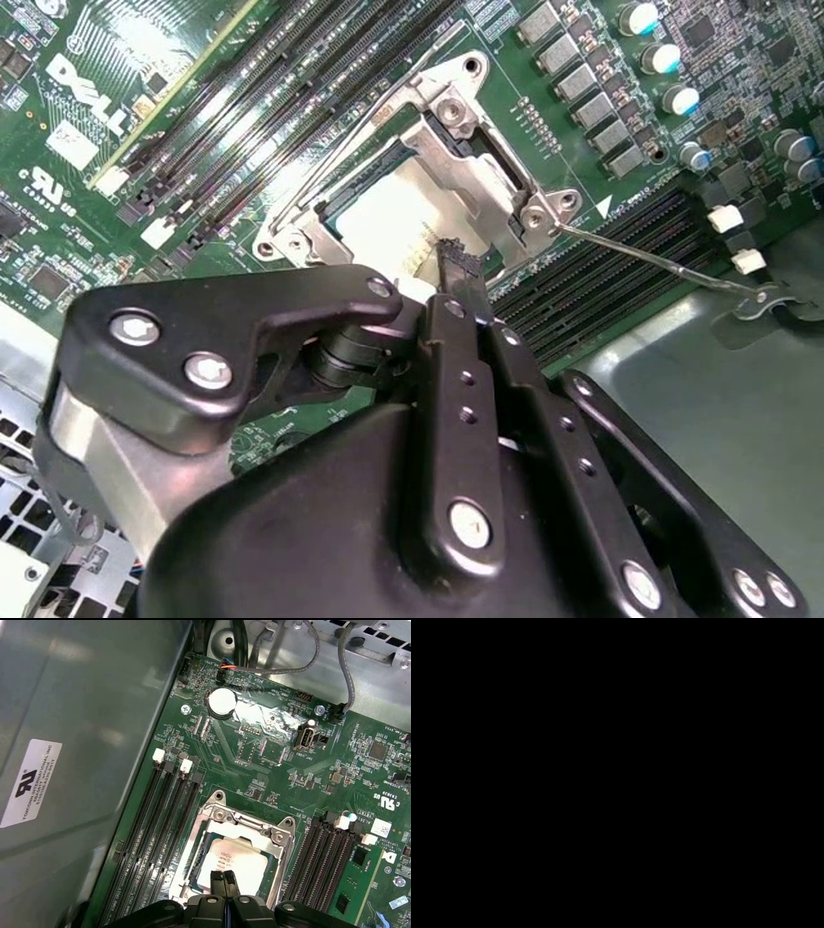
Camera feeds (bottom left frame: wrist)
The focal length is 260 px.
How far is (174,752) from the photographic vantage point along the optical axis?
191 millimetres

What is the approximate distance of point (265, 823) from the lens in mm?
184

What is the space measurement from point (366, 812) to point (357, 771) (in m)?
0.031

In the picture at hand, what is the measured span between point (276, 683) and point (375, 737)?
85 millimetres

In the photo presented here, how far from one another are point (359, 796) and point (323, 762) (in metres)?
0.037

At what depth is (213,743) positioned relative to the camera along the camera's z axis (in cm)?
19.1

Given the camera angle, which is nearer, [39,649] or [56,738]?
[39,649]

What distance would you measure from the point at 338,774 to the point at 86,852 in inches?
7.20

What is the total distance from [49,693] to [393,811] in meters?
0.225

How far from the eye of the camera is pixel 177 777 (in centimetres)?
18.6

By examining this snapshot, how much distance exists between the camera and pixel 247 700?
0.627 feet

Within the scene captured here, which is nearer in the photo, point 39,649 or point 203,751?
point 39,649

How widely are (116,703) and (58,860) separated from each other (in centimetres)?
8.2

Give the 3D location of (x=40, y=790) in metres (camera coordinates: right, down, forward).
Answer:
(-0.058, 0.005, 0.090)

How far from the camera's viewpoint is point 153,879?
0.618 feet

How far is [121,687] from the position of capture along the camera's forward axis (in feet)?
0.397

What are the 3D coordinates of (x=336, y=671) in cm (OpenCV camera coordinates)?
(10.6, -8.6, 20.4)

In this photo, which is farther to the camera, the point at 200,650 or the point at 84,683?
the point at 200,650

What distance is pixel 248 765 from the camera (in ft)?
0.625

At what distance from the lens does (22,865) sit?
0.315 ft

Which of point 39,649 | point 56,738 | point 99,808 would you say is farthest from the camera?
point 99,808

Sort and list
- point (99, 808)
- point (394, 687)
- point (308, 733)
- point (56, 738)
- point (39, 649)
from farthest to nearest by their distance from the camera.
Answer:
point (394, 687) > point (308, 733) > point (99, 808) > point (56, 738) > point (39, 649)

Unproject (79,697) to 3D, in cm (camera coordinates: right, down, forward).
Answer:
(-4.6, -2.9, 9.2)
